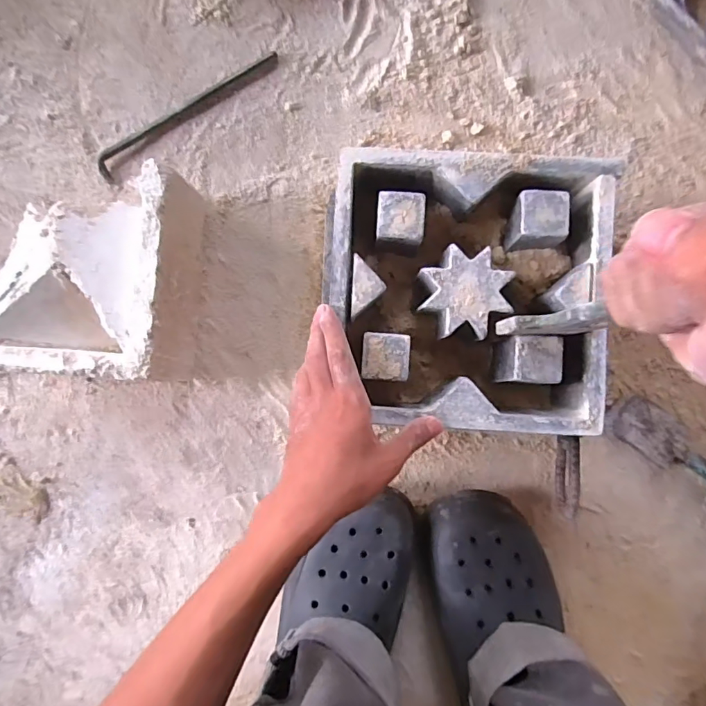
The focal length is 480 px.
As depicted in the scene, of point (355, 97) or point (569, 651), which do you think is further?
point (355, 97)

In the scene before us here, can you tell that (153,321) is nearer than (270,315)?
Yes

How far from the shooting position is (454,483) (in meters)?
0.53

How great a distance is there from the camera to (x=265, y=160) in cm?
53.5

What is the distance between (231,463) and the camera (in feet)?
1.73

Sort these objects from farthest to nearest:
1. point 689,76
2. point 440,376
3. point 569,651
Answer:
point 689,76 > point 440,376 > point 569,651

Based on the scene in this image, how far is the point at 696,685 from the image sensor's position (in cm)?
51.8

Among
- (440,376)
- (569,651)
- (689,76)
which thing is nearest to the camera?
(569,651)

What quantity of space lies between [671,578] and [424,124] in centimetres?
55.9

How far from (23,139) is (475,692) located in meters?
0.71

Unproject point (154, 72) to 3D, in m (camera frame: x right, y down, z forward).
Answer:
(-0.219, -0.310, 0.533)

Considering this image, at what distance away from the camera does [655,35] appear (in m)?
0.52

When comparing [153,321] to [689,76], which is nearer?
[153,321]

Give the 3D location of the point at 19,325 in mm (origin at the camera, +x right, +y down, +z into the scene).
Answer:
(-308, -25, 446)

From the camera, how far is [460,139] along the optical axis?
1.737 ft

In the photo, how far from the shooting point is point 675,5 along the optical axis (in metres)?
0.50

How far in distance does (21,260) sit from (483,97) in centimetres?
49.9

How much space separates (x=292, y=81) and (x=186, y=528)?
501 millimetres

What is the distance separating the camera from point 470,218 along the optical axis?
0.45m

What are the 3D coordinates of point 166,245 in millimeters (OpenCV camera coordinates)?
(-172, -99, 445)

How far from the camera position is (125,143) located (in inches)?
21.05

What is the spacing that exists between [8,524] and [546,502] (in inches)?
23.28

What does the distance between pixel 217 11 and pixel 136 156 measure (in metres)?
0.18
